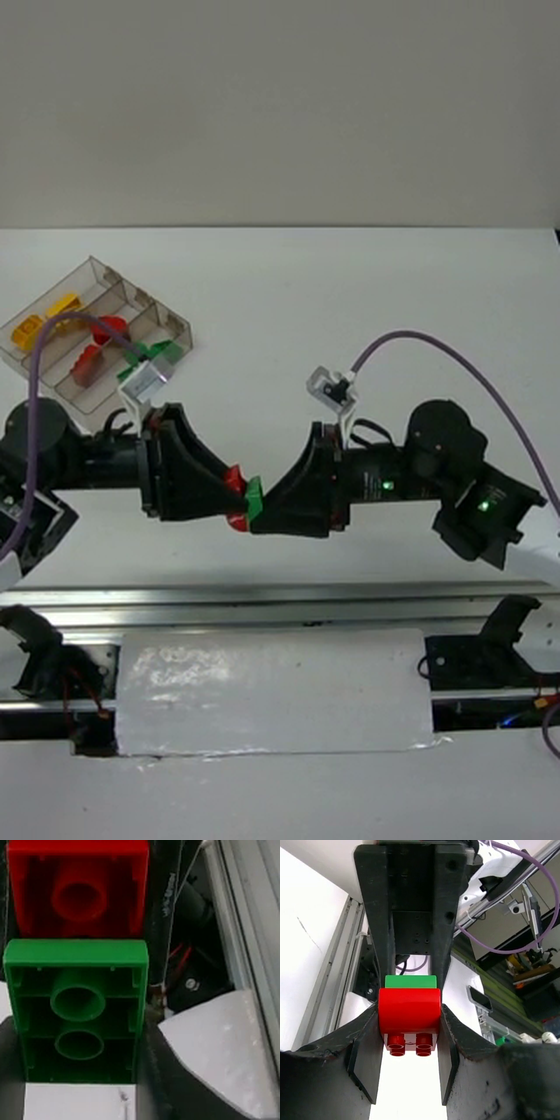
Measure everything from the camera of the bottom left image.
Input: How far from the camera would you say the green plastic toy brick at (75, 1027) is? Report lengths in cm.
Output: 13.1cm.
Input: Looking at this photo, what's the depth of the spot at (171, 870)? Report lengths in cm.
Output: 12.6cm.
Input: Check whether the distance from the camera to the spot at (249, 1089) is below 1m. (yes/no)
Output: Yes.
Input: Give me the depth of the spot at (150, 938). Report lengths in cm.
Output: 13.2cm.
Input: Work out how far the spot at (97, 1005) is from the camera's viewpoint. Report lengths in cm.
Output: 12.6cm.
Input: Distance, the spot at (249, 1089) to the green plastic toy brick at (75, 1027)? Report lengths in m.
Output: 0.305m.
